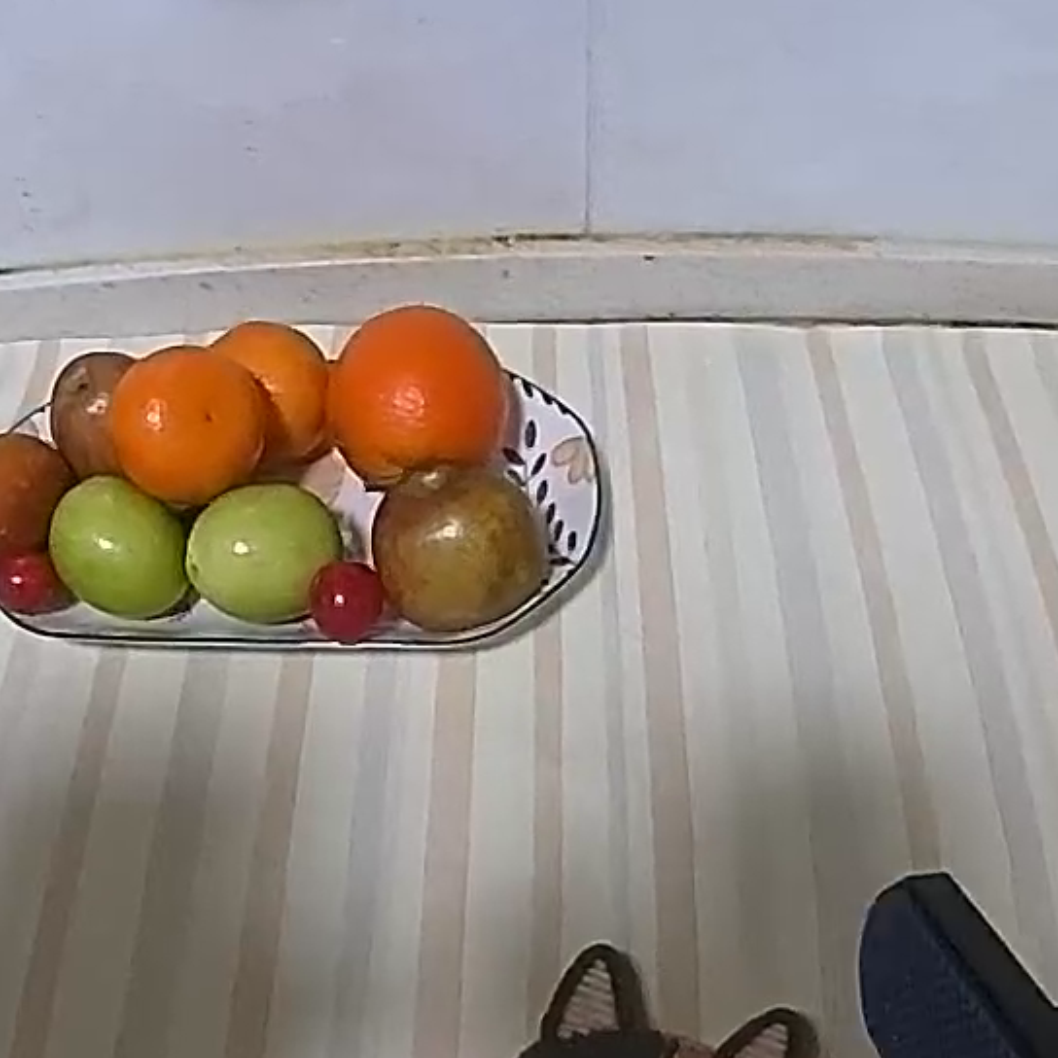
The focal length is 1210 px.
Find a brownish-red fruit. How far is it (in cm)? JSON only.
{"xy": [456, 549], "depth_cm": 43.5}
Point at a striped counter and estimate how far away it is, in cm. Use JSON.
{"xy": [782, 780], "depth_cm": 43.0}
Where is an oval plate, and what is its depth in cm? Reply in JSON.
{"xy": [576, 500], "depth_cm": 49.7}
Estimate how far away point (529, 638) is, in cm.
48.3
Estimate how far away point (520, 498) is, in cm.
44.8
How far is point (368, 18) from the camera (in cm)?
49.0
